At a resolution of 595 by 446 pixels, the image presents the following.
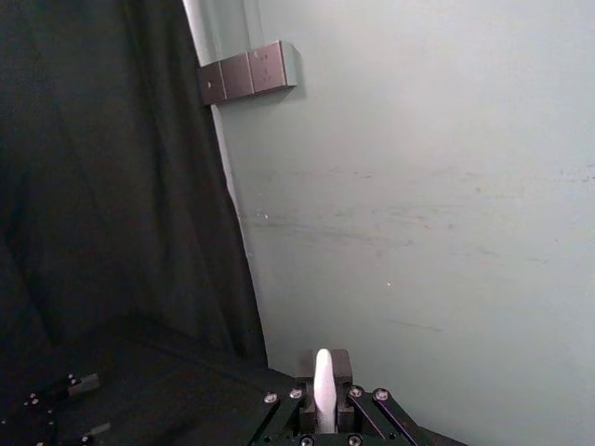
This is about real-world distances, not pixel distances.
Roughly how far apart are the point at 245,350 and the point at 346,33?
0.868 metres

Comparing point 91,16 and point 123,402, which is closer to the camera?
point 123,402

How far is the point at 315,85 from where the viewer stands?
75.3cm

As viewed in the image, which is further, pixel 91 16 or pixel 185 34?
pixel 185 34

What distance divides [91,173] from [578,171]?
934 millimetres

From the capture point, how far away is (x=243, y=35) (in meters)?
0.817

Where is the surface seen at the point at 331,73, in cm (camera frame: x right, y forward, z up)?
(6.8, 72.4, 29.7)

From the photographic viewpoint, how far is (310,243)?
893 mm

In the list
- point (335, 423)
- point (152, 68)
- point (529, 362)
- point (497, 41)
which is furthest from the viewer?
point (152, 68)

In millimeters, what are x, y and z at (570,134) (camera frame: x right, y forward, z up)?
(405, 537, 132)

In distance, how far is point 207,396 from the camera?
23.20 inches

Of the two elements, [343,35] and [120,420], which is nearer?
[120,420]

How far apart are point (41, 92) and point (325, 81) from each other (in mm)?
580

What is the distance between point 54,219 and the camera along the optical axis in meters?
0.793

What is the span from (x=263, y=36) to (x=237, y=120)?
207 mm

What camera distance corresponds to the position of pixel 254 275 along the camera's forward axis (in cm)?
105.2

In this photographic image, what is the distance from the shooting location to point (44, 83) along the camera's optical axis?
741 millimetres

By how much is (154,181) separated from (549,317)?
0.882 m

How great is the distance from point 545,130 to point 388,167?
26.1 centimetres

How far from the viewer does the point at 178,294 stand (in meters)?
0.993

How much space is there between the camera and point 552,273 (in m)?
0.606

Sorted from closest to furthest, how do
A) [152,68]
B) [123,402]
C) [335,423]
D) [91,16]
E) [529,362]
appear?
[335,423], [123,402], [529,362], [91,16], [152,68]

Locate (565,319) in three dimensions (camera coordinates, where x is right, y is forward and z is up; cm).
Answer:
(45.6, 61.6, -16.3)
